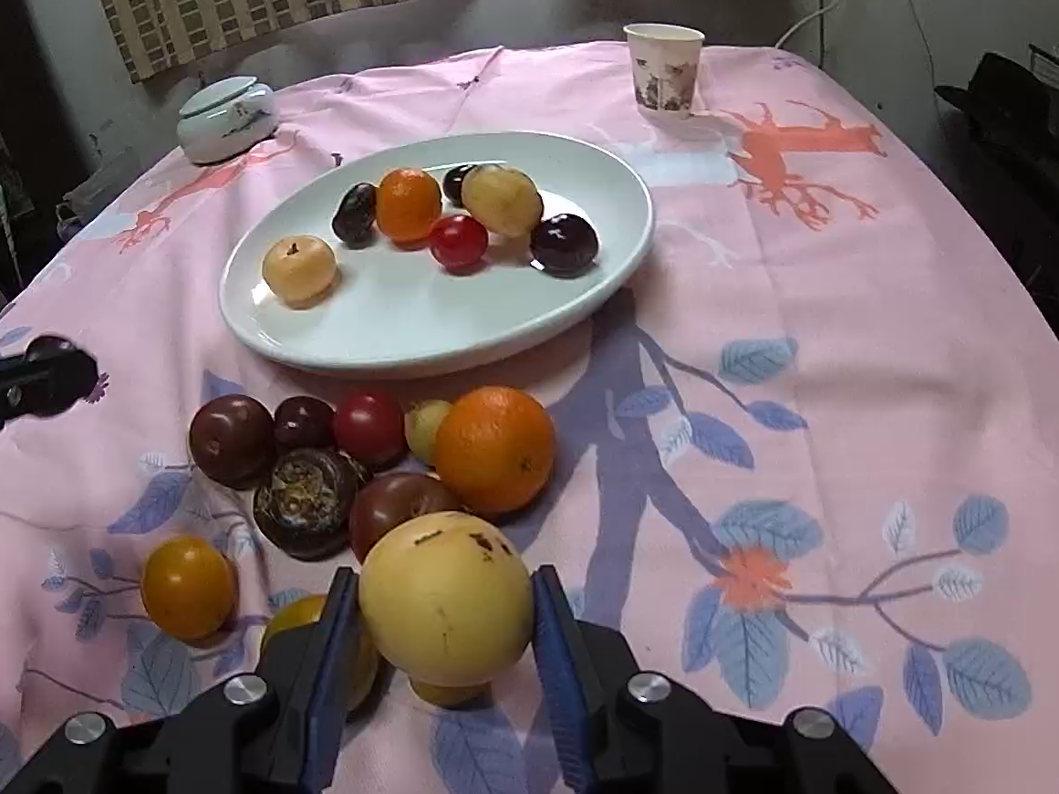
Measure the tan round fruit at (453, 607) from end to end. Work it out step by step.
Physical size ≈ 3.7 cm
Edge pixels: (390, 532), (504, 668)
Size in the image = √((504 - 390)² + (668 - 532)²) = 177 px
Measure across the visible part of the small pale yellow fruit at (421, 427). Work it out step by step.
Physical size ≈ 2.2 cm
Edge pixels: (413, 453), (431, 400)
Size in the image = √((431 - 413)² + (453 - 400)²) = 56 px
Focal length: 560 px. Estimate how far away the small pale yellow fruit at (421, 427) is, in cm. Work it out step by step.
Depth = focal length · physical size / size in the image = 560 · 2.2 / 56 = 22.0 cm
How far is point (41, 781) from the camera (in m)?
0.048
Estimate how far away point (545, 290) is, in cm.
28.2
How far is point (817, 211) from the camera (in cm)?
28.6
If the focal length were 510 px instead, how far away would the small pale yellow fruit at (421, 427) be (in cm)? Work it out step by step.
Depth = focal length · physical size / size in the image = 510 · 2.2 / 56 = 20.0 cm
